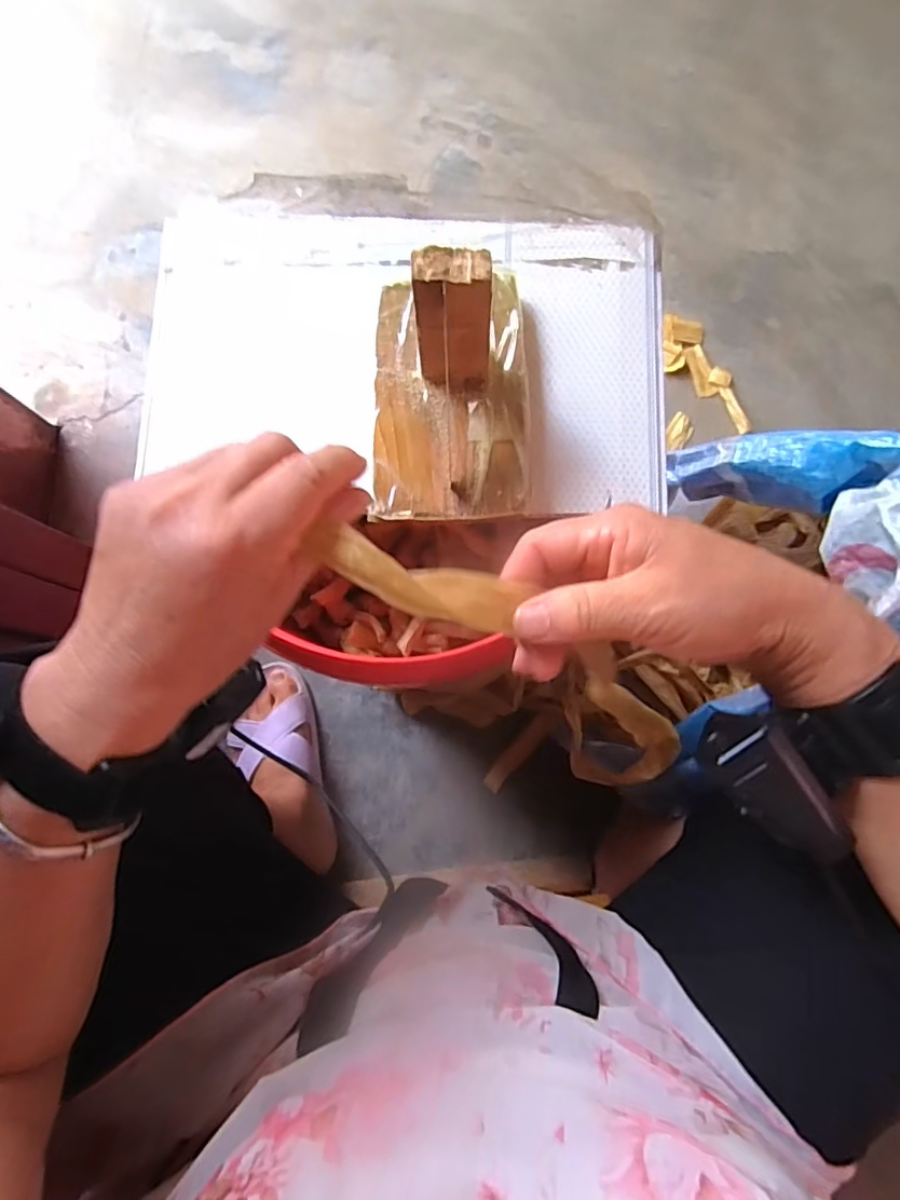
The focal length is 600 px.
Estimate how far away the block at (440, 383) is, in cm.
31.3
